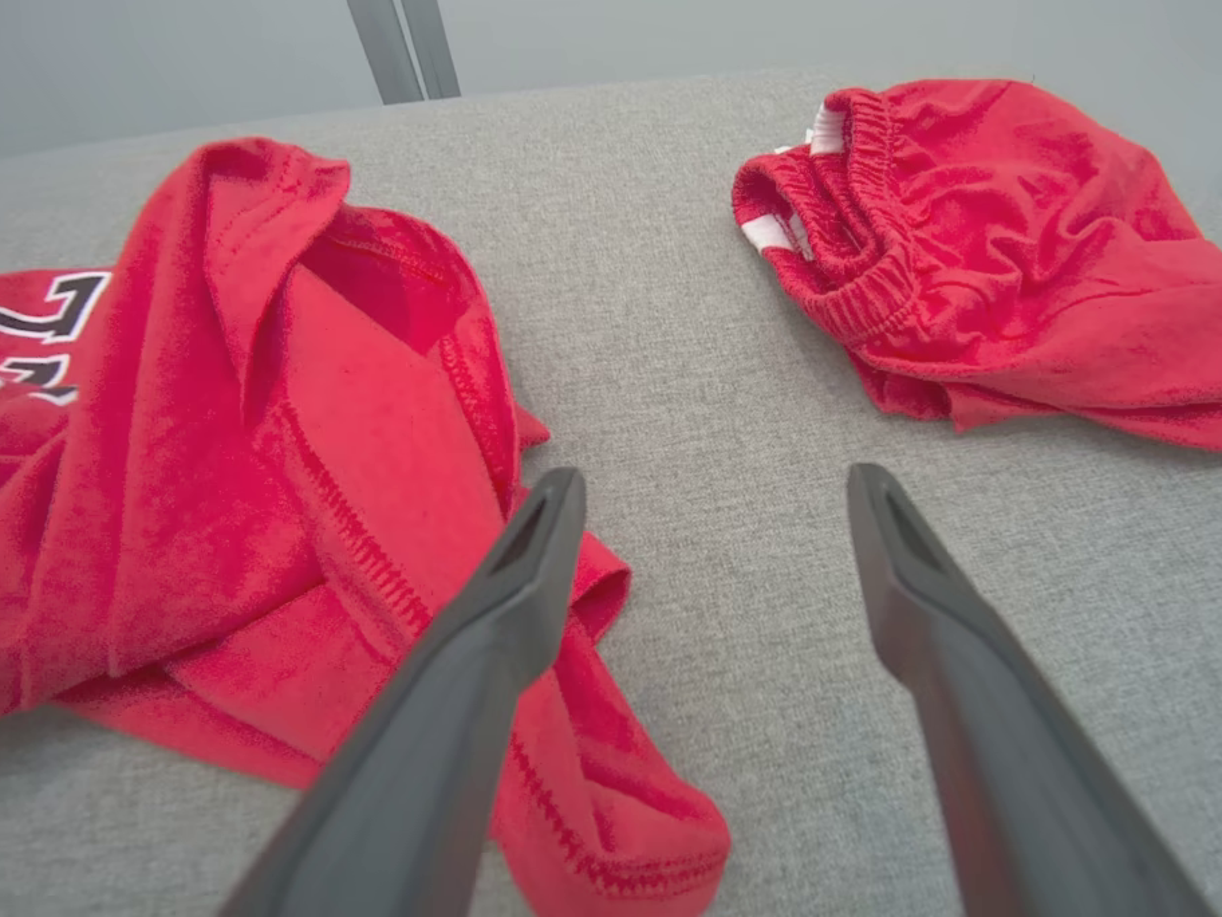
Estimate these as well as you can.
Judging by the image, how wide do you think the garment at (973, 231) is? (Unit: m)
About 0.166 metres across.
